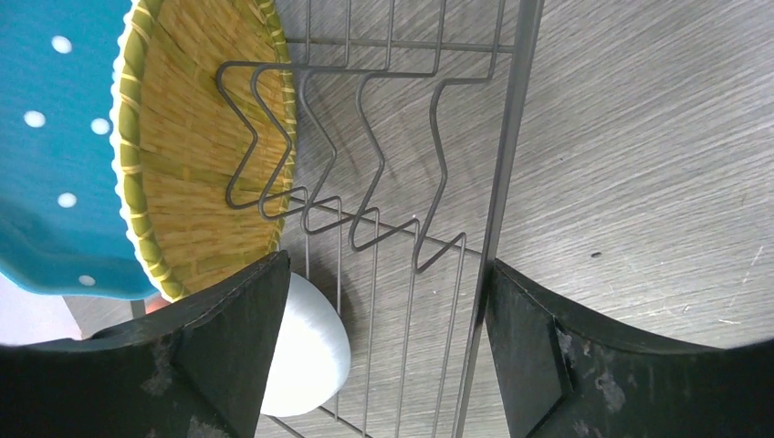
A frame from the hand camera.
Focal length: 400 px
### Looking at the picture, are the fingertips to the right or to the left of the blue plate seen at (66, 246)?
Right.

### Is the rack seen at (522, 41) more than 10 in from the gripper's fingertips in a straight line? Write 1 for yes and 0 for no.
0

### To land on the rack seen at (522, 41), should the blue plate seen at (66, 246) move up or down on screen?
Up.

